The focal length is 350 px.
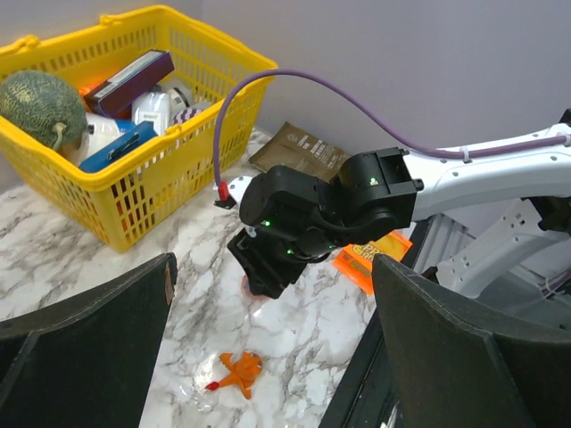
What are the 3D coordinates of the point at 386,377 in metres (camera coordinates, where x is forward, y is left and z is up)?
(0.601, -0.171, -0.276)

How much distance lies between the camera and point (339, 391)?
571 millimetres

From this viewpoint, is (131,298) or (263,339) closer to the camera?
(131,298)

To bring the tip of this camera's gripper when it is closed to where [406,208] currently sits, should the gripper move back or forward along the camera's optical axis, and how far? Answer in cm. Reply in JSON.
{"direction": "forward", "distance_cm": 20.0}

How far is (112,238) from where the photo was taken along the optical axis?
0.58m

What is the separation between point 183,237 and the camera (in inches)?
27.01

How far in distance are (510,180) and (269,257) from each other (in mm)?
282

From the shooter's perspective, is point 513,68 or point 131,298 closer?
point 131,298

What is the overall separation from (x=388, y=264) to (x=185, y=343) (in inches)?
20.38

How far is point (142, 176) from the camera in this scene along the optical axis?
0.53m

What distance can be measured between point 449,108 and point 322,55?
301 millimetres

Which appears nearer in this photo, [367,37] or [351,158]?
[351,158]

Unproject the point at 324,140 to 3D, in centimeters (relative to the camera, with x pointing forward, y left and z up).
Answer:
(92.5, -9.6, 20.6)

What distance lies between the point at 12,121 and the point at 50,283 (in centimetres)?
26.0

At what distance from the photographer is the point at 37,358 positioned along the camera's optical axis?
2.68 inches

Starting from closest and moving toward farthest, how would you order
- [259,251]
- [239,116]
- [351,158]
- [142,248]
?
[351,158] → [259,251] → [142,248] → [239,116]

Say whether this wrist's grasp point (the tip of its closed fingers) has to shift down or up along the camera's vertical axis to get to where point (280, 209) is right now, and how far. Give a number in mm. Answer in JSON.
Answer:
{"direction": "up", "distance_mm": 28}

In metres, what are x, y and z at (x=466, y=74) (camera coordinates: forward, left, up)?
(0.668, -0.344, 0.278)

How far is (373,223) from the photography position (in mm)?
340

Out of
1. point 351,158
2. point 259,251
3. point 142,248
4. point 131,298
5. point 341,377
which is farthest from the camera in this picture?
point 142,248

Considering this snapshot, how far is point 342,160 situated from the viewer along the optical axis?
0.88m

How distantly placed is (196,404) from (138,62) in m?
0.64

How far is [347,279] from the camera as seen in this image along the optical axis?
711 millimetres

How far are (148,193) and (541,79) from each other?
2.332ft

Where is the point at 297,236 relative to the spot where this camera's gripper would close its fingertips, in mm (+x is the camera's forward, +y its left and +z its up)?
(234, -17, -1)

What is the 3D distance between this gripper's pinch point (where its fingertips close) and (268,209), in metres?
0.20

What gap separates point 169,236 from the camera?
68.1 centimetres
